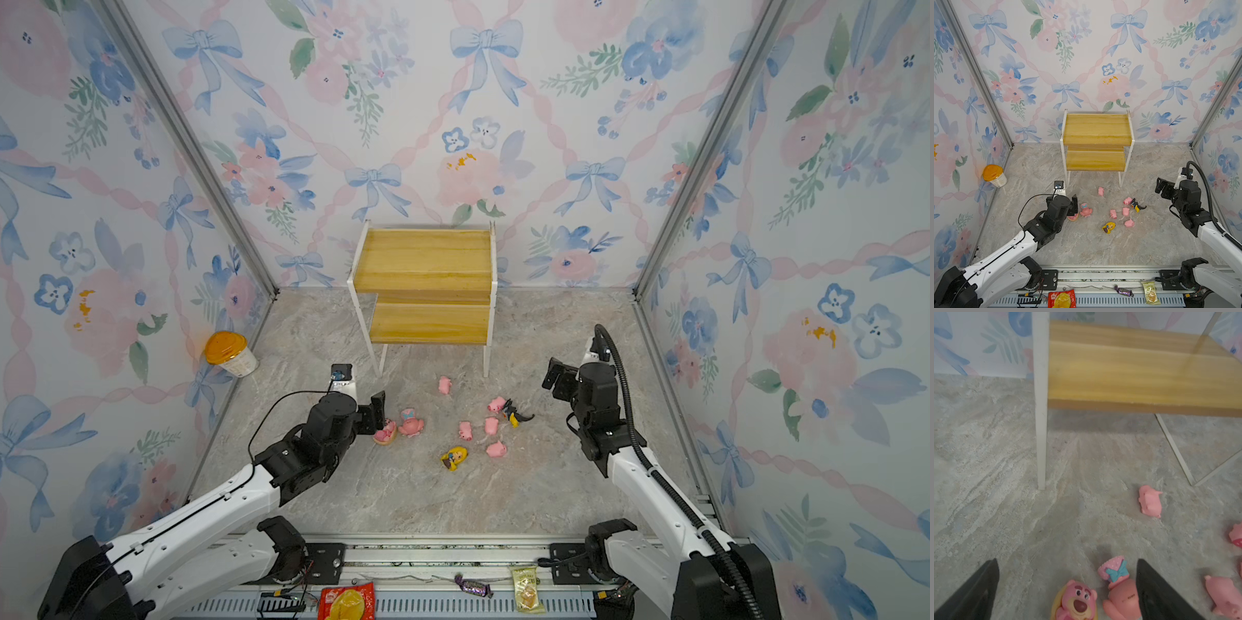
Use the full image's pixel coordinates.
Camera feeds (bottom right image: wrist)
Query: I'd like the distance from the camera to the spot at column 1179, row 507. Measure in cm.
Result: Maybe 31.7 centimetres.
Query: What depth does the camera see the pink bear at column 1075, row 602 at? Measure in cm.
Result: Around 18.1 centimetres.
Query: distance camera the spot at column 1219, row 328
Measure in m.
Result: Close to 0.505 metres.
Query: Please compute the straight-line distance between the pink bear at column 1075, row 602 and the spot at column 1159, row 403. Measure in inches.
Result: About 8.4 inches, straight-line.
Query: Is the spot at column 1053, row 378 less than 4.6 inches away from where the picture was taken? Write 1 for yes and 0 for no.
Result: 0
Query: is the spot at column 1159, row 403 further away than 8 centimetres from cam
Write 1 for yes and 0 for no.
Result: 1
